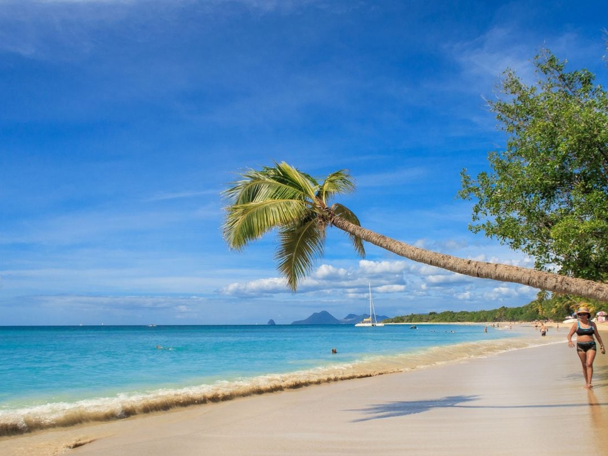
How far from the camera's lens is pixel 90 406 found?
1149 centimetres

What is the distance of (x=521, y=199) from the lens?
9056 mm

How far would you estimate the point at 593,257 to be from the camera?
849cm

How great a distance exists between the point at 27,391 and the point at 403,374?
12178 millimetres

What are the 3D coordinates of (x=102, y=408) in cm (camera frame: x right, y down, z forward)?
(-451, 405, 1087)

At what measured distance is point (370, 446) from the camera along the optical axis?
5768 millimetres

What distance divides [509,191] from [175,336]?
2811 inches

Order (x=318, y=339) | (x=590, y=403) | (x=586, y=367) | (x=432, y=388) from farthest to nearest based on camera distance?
(x=318, y=339) → (x=432, y=388) → (x=586, y=367) → (x=590, y=403)

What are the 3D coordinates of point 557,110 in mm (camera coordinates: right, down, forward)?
(4802, -2226, 8909)

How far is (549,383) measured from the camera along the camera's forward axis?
10.8 metres

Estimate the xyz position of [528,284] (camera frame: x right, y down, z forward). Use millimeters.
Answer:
(2653, 662, 5564)

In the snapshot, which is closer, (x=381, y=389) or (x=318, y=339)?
(x=381, y=389)

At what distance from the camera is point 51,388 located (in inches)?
624

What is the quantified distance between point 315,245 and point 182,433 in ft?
14.4

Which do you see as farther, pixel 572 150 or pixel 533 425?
pixel 572 150

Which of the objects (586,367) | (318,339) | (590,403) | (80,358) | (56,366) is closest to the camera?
(590,403)

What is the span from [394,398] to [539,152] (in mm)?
5877

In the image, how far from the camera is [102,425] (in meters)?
9.37

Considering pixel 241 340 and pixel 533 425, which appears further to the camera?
pixel 241 340

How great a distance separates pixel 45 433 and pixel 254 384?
6631mm

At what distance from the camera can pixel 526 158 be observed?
30.1 feet

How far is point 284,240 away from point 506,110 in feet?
18.3

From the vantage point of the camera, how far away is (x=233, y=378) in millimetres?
17159
